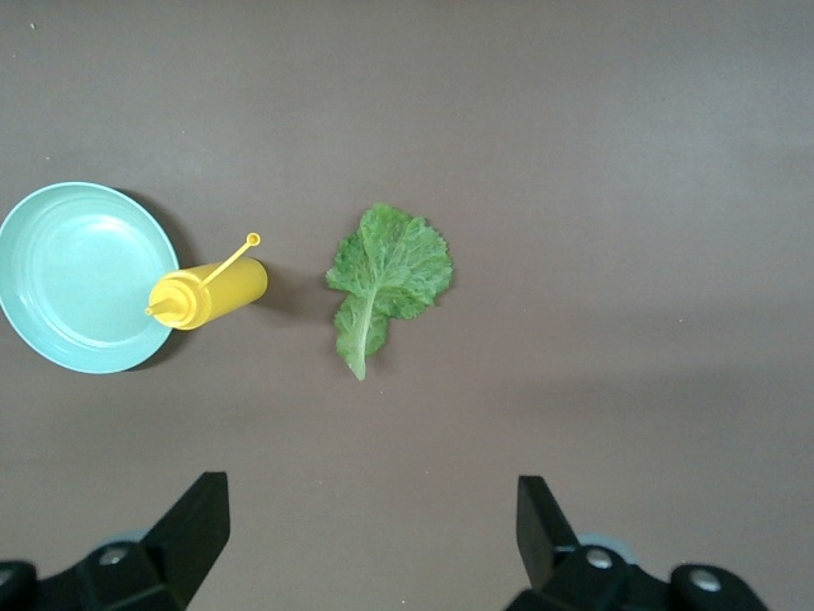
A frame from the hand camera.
Prompt: How far does the hand have to reach forward to get level with the ruffled green lettuce leaf in cm?
Response: 33.8

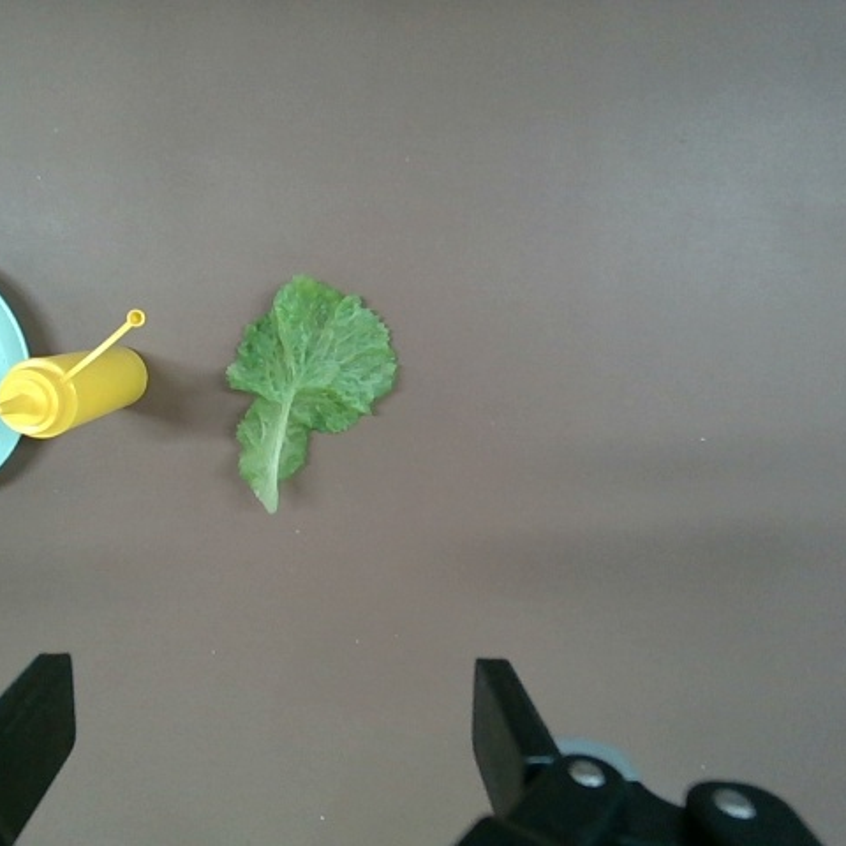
Prompt: How far does the hand have to reach forward to get level with the leaf in cm?
Response: 35.5

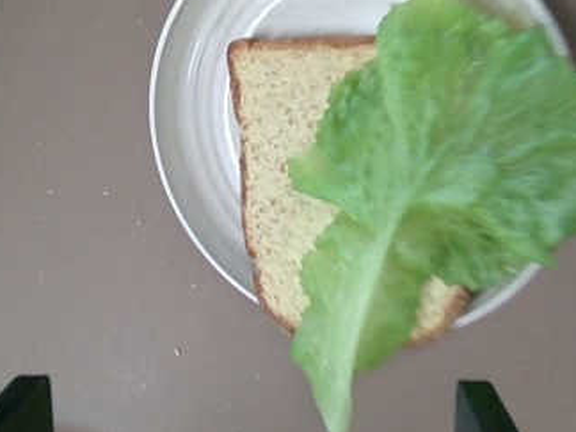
Prompt: How far does the hand have to reach forward to get level with the plate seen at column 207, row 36 in cm?
Response: 17.9

